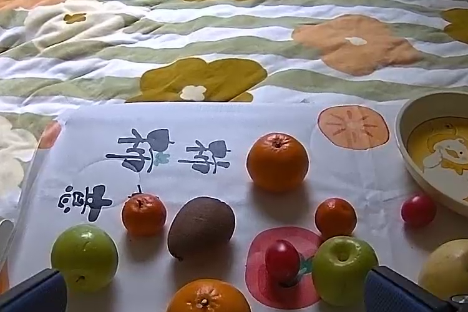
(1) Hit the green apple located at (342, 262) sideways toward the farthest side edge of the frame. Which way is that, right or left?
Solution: Left
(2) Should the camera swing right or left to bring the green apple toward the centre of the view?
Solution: Right
